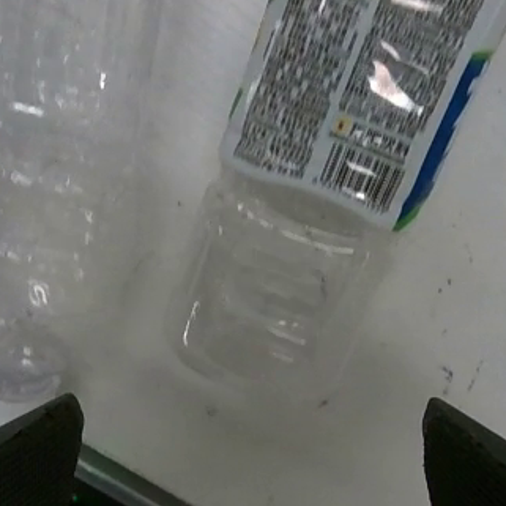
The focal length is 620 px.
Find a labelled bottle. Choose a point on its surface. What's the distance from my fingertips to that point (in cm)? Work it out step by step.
Where the fingertips would meet: at (250, 410), depth ≈ 14.9 cm
Labelled bottle: at (375, 44), depth ≈ 15.8 cm
Forward = object depth - fingertip depth = 15.8 - 14.9 = 0.9 cm
Right of the fingertips ≈ 3.2 cm
Down from the fingertips ≈ -9.3 cm
Total distance = √(forward² + right² + down²) = √(0.9² + 3.2² + (-9.3)²) = 9.9 cm
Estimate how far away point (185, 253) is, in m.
0.250
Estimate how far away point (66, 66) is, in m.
0.223
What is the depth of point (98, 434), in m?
0.288
